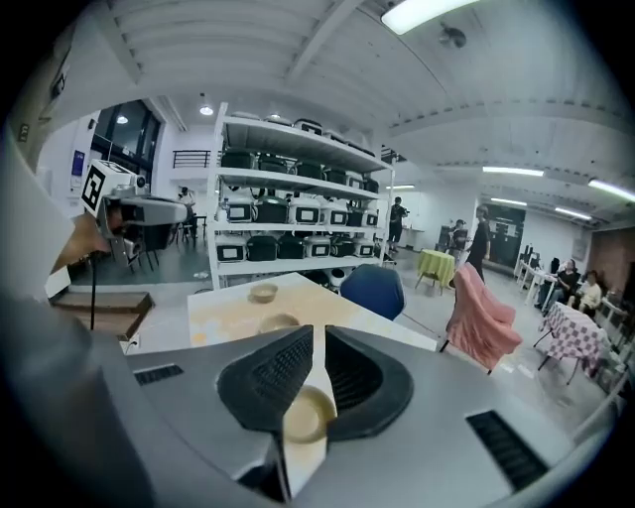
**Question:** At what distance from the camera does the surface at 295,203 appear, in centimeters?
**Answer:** Roughly 130.6 cm from the viewpoint.

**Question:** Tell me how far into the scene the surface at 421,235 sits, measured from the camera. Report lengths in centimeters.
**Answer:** About 447.4 cm from the camera.

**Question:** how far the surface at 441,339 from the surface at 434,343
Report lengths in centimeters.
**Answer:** The distance is about 147.5 cm.

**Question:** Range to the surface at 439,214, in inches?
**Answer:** It's 154.6 in away.

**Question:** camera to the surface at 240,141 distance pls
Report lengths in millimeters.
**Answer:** Maybe 1160 mm.

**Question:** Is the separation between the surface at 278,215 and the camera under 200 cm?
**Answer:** yes

